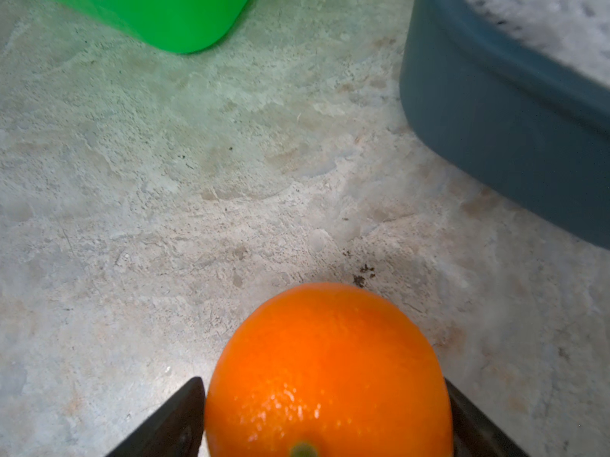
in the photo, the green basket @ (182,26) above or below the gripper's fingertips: above
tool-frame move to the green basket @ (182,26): left: 7.2 cm / up: 12.3 cm / forward: 10.7 cm
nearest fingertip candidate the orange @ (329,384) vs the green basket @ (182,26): the orange
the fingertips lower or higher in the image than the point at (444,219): lower
